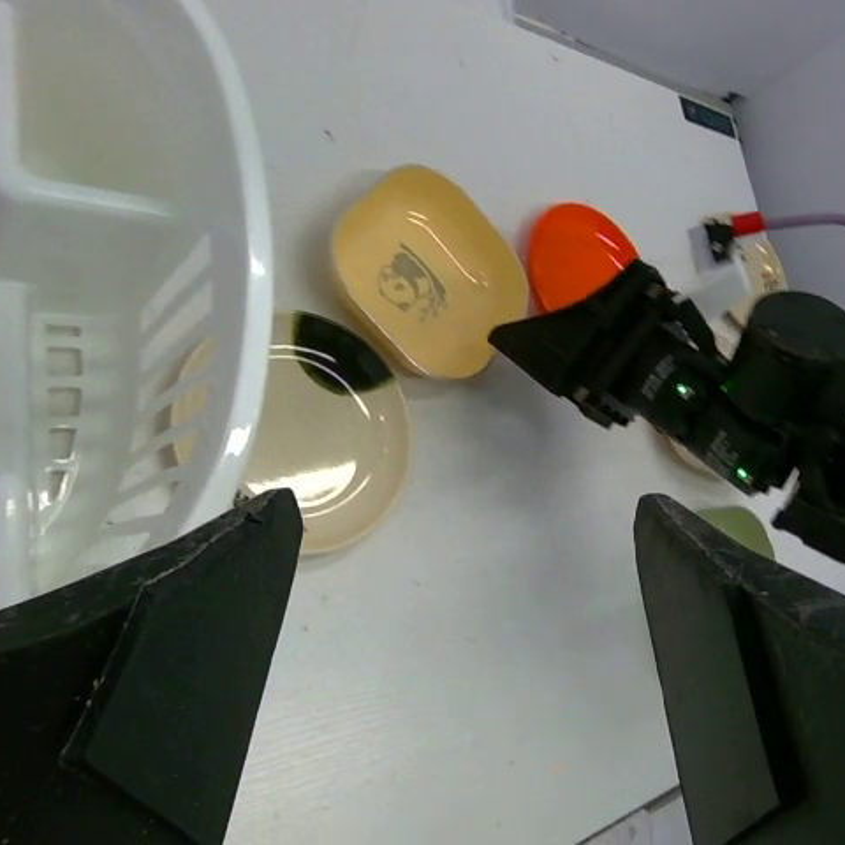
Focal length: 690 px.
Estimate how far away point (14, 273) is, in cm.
32.1
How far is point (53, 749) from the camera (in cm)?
6.8
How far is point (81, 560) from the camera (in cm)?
33.4
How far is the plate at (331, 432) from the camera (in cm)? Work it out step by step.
Physical size ≈ 14.2 cm
Edge pixels: (310, 551), (352, 333)
Size in the image = √((352 − 310)² + (551 − 333)²) = 222 px
Depth = focal length × physical size ÷ size in the image = 690 × 14.2 ÷ 222 = 44.1 cm
